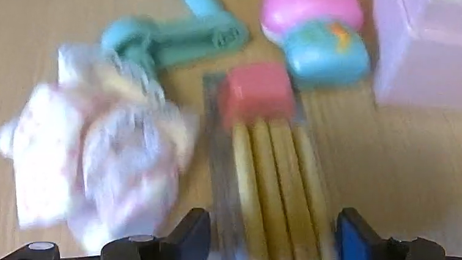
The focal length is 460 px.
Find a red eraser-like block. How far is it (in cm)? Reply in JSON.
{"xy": [255, 91], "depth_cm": 18.1}
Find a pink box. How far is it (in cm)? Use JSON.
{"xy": [461, 55], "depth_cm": 18.3}
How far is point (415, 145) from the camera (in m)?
0.21
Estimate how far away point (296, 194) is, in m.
0.14
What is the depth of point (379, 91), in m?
0.21
